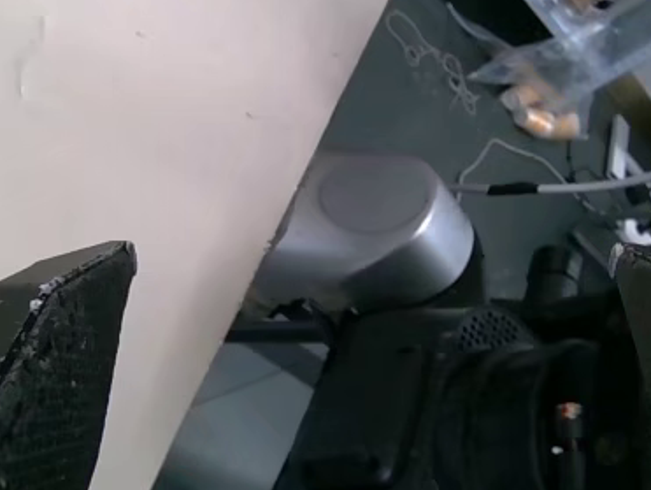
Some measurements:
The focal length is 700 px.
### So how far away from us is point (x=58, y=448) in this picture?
2.9 inches

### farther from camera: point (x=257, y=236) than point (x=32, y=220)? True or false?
true

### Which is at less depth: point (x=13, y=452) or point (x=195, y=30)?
point (x=13, y=452)

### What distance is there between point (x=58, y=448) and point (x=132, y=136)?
2.8 inches

